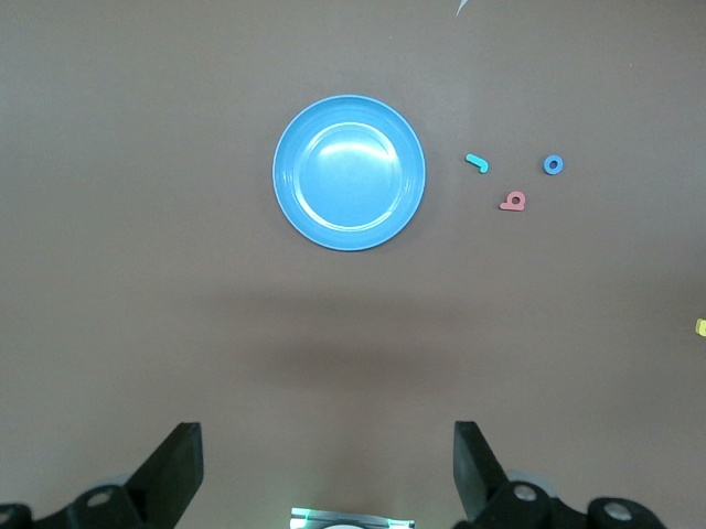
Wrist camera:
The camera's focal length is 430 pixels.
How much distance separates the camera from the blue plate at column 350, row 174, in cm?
The blue plate at column 350, row 174 appears at a camera distance of 57.0 centimetres.

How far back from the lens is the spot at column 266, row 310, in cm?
Seen from the camera, the spot at column 266, row 310 lies at a depth of 60.9 centimetres.

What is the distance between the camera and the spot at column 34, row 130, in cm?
Along the camera's viewing axis, the spot at column 34, row 130 is 57.0 centimetres out.

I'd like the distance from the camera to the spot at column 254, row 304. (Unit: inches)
The spot at column 254, row 304 is at a depth of 23.9 inches.

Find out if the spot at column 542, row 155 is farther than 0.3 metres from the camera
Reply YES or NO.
YES

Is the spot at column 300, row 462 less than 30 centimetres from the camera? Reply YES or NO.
NO

